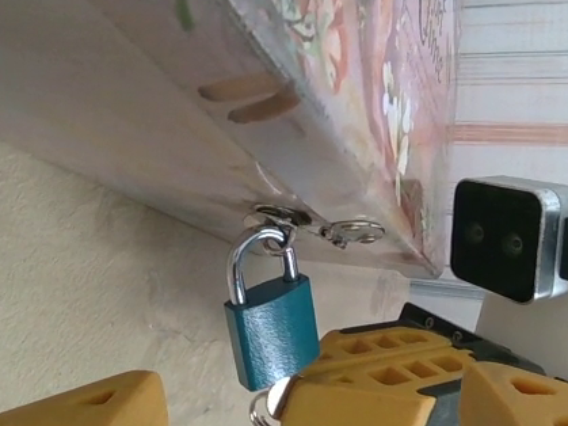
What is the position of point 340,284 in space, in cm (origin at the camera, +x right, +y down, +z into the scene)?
(4.3, 5.3, 39.7)

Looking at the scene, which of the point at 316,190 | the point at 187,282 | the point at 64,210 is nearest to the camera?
the point at 316,190

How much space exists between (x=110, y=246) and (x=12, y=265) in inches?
1.34

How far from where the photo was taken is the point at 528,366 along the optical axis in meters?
0.18

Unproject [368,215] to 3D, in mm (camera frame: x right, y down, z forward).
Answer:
(22, 0, 135)

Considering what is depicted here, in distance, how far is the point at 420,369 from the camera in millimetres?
166

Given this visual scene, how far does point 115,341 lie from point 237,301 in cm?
5.5

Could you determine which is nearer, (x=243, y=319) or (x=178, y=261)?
(x=243, y=319)

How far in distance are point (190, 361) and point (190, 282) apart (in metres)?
0.03

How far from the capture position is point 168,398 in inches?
7.79

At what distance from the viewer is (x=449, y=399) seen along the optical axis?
0.487ft

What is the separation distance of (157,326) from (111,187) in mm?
57

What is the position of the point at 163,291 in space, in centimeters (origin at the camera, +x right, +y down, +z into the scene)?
(-4.3, 2.7, 19.0)

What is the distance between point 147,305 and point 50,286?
1.73 inches

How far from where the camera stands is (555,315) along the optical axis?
0.19m

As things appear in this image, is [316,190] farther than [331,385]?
No

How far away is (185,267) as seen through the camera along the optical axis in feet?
0.66

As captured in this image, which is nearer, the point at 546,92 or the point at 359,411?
the point at 359,411

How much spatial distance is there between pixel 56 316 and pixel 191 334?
72mm

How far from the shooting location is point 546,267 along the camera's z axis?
0.18m

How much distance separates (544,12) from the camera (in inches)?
28.61

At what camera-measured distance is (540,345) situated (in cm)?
19.2

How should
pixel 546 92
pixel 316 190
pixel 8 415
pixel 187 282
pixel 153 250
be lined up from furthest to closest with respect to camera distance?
1. pixel 546 92
2. pixel 187 282
3. pixel 153 250
4. pixel 316 190
5. pixel 8 415
